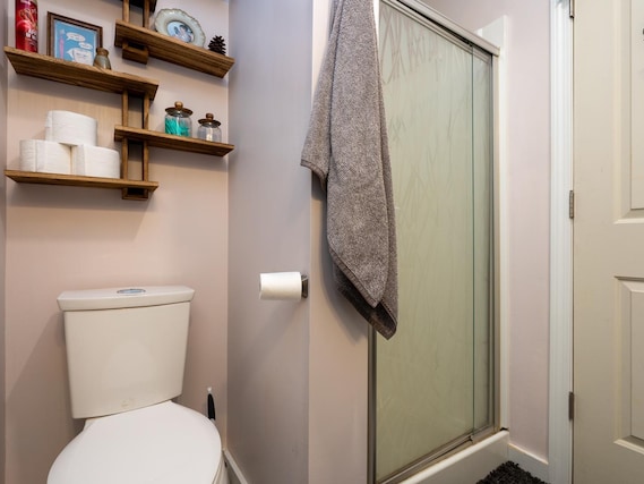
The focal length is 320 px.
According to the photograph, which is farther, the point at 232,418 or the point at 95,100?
the point at 232,418

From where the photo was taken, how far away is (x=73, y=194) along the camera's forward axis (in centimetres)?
110

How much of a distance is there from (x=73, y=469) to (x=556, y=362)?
1502 mm

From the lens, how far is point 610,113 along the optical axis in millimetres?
1076

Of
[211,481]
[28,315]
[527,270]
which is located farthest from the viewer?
[527,270]

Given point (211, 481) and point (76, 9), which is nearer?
point (211, 481)

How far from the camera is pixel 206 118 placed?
4.08ft

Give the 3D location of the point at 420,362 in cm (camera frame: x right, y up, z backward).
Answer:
(35, -42, -114)

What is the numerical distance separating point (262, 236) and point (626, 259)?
1.20 meters

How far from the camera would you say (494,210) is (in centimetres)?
137

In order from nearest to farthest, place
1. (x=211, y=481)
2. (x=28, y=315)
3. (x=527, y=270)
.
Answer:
(x=211, y=481), (x=28, y=315), (x=527, y=270)

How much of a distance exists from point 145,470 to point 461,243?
1.20 m

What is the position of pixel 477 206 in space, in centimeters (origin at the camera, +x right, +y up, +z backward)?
(64, 14, -133)

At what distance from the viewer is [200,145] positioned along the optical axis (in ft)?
4.00

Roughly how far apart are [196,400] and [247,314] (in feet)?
1.55

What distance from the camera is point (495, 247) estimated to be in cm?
136

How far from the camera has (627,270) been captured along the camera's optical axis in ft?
3.45

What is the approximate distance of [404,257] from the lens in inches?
42.7

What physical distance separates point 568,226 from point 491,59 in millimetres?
756

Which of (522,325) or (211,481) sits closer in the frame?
(211,481)

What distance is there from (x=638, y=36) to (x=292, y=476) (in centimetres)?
170

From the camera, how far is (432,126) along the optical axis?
3.81ft

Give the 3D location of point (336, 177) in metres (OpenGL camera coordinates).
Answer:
(0.04, 0.16, -0.77)
